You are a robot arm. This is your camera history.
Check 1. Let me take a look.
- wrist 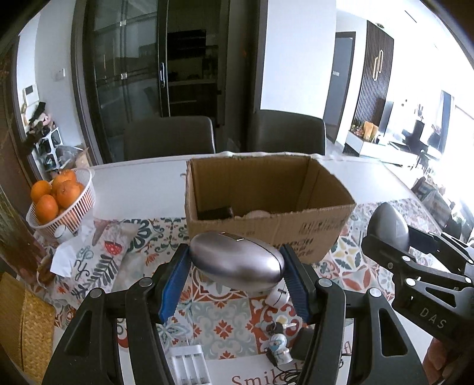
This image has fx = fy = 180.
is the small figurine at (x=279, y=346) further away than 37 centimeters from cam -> No.
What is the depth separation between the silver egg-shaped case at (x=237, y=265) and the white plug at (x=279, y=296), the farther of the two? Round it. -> About 15 centimeters.
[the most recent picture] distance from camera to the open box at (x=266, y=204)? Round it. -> About 38 centimeters.
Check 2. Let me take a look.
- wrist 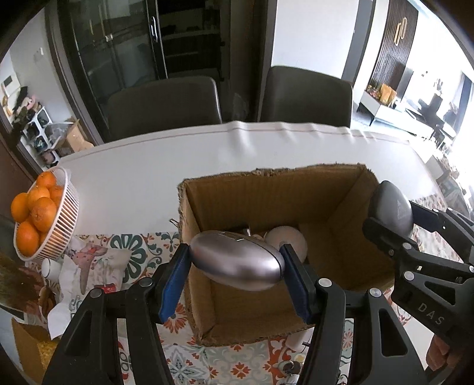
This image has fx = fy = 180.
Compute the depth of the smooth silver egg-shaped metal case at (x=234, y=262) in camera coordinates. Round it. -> About 9 centimeters.
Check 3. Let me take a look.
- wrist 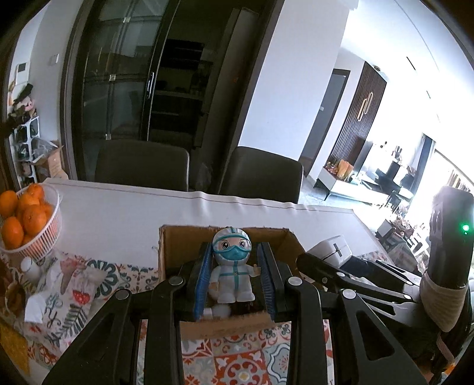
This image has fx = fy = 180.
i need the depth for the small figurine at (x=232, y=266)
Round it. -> About 11 centimeters.
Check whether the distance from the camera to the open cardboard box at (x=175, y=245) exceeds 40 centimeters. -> No.
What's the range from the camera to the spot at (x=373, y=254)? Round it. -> About 59 centimeters.
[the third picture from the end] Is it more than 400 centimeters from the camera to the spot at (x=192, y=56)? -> No.
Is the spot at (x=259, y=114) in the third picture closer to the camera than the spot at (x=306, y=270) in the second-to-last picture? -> No.
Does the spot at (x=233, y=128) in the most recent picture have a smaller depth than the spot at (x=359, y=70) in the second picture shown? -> Yes.
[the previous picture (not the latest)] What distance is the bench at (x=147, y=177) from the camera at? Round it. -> About 37 centimeters.
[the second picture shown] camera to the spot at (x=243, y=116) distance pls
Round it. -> About 156 centimeters.
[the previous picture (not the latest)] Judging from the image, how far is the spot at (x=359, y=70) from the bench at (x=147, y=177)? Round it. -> About 305 centimeters.
